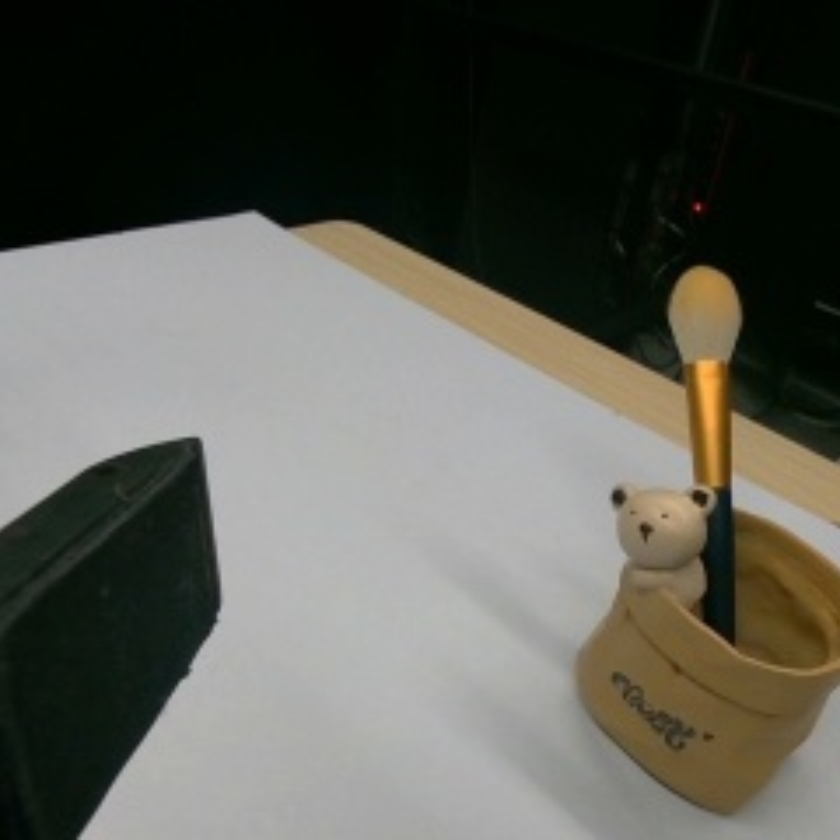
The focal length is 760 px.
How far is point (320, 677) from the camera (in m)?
0.28
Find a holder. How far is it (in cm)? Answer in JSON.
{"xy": [701, 705], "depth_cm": 23.4}
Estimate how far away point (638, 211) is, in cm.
190.4
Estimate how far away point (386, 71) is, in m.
1.50
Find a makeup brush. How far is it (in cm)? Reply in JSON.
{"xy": [705, 316], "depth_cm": 26.4}
